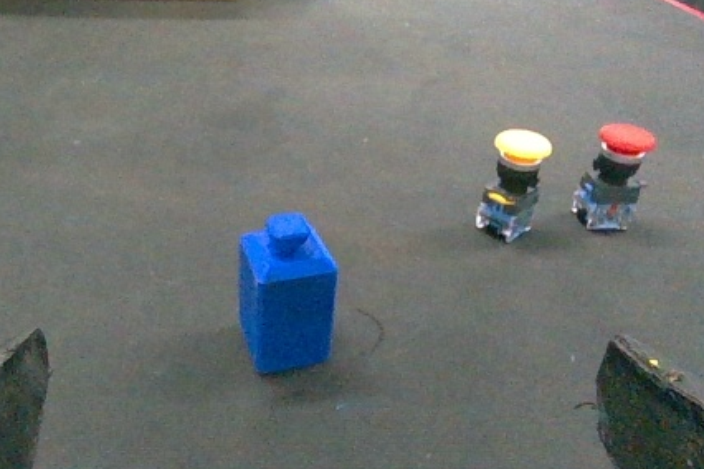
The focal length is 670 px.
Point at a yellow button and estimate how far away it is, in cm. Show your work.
Location: (519, 146)
Opposite edges: (496, 146), (551, 146)
Size in pixels = 551 - 496 = 55 px
Real size ~ 3.9 cm
Distance = focal length * real size / size in pixels = 670 * 3.9 / 55 = 47.5 cm
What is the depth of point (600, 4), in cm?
114.5
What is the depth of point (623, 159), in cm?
48.8
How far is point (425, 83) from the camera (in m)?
0.810
